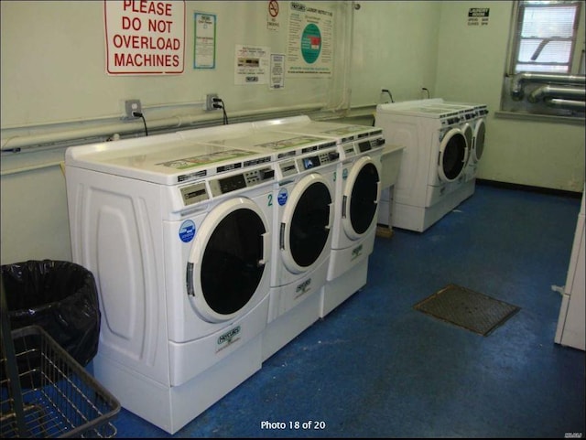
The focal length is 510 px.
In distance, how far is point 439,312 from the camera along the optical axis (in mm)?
3102

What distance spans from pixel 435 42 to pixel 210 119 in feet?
13.3

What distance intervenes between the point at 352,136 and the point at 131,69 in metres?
1.22

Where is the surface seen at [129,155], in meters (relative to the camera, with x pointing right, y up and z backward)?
(-0.70, 0.27, -2.18)

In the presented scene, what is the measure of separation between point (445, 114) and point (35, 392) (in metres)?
3.69

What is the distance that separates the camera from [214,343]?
81.6 inches

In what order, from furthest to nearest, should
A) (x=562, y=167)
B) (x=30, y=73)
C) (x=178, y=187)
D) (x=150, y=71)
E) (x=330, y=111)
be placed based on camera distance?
(x=562, y=167), (x=330, y=111), (x=150, y=71), (x=30, y=73), (x=178, y=187)

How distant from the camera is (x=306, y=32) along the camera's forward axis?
3748mm

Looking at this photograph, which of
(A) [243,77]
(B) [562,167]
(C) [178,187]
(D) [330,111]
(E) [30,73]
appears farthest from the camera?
(B) [562,167]

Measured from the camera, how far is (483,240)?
4348mm

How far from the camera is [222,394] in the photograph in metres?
2.28

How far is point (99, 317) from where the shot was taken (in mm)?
2018

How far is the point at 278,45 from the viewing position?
3.51 metres

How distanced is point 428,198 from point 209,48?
7.59 ft

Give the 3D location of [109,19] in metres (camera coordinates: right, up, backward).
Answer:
(-0.86, 0.93, -2.38)

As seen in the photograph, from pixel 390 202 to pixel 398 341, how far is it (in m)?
1.87

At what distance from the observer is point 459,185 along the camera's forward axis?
16.5ft

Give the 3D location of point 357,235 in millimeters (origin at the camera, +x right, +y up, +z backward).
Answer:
(381, -92, -3012)

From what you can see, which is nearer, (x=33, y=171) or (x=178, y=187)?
(x=178, y=187)

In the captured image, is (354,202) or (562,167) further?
(562,167)

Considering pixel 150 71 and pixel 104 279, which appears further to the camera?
pixel 150 71

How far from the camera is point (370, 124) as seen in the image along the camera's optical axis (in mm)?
4961

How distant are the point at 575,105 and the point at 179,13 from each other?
14.8 ft
